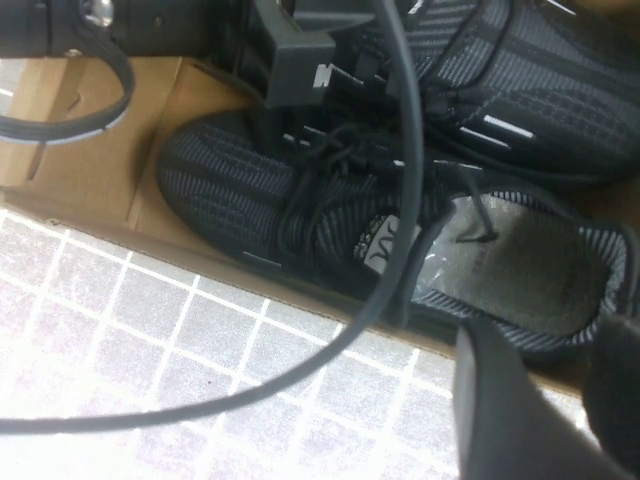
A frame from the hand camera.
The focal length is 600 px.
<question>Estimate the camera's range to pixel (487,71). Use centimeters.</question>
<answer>30.2 cm</answer>
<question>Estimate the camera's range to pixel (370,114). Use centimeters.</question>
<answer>31.7 cm</answer>
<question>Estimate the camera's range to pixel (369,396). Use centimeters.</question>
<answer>36.1 cm</answer>
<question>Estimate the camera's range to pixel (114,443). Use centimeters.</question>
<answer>38.5 cm</answer>
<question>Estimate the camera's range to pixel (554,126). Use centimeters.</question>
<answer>30.9 cm</answer>
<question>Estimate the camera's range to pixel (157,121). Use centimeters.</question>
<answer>38.0 cm</answer>
